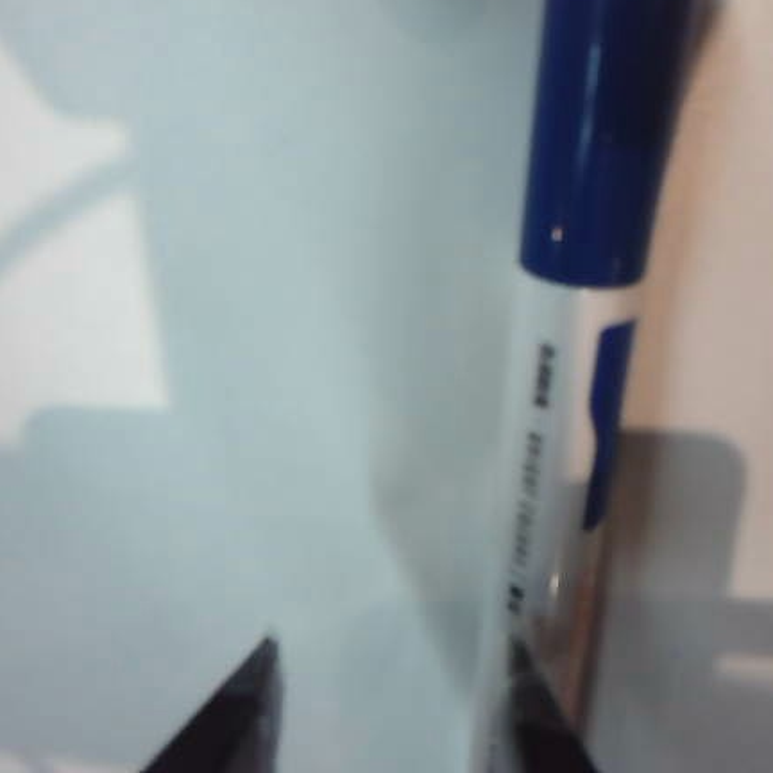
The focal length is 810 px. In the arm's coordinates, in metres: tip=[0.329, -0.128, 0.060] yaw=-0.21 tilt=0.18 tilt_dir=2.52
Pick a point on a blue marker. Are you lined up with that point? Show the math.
Blue marker: at (594, 290)
Going straight down, the gripper lands at: (441, 521)
Gap right in the picture ≈ 0.020 m
Gap up in the picture ≈ 0.042 m
Picture right, in the arm's axes = (cos(yaw), sin(yaw)) = (cos(-0.21), sin(-0.21)) = (0.978, -0.208)
Picture up, in the arm's axes = (-sin(yaw), cos(yaw)) = (0.208, 0.978)
Move = gap right · picture right + gap up · picture up = 0.020 · (0.978, -0.208) + 0.042 · (0.208, 0.978) = (0.028, 0.037) m
New position = tip + move = (0.329, -0.128) + (0.028, 0.037) = (0.357, -0.091) m
Distance to move = √(0.028² + 0.037²) = 0.046 m
Lined up (within 0.02 m)? 0.046 ≥ 0.02, so no
